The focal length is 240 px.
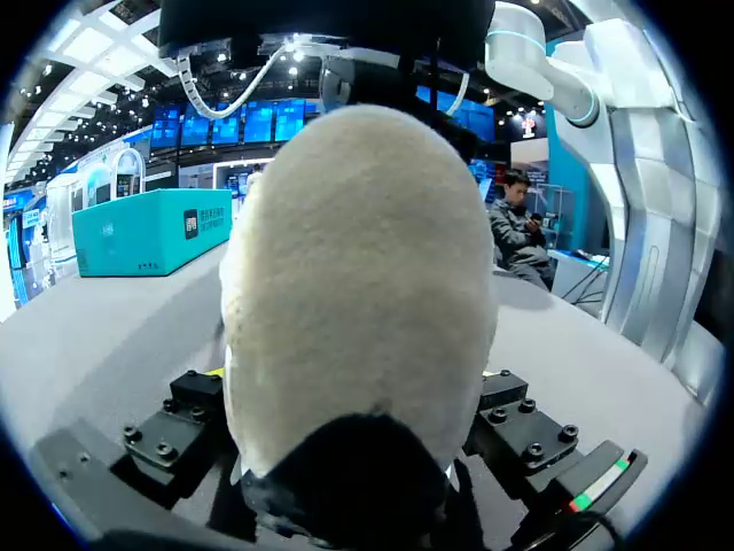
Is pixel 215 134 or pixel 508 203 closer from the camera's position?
pixel 508 203

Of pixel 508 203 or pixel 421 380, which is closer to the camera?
pixel 421 380

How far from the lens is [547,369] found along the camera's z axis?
5.41 inches

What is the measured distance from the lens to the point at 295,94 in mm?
3441

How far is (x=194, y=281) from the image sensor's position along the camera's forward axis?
29.0 centimetres

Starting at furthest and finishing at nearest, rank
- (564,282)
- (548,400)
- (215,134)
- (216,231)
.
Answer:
(215,134) > (564,282) > (216,231) > (548,400)

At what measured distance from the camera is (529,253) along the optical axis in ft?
4.12

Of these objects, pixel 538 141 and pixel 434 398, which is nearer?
pixel 434 398

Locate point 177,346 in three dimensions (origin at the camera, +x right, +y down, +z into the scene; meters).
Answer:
(-0.150, 0.058, 0.151)

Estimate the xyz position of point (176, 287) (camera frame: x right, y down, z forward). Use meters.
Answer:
(-0.253, 0.017, 0.263)

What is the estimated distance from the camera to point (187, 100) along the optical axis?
3018 mm

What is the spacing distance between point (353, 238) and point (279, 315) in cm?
2.2

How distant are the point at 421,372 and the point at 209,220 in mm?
557

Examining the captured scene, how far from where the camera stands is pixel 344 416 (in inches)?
1.75

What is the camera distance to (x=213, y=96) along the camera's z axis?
305.9 centimetres

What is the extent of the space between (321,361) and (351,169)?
4.0cm

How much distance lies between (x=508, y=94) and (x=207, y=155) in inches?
222.63

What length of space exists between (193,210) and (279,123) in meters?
4.66

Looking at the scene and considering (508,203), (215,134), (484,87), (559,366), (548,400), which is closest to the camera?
(548,400)

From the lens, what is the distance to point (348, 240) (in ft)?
0.16

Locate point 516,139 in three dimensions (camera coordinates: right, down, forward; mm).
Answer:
(2687, -2333, 3048)

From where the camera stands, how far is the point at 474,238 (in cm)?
5.4

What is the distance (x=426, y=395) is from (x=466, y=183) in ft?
0.17
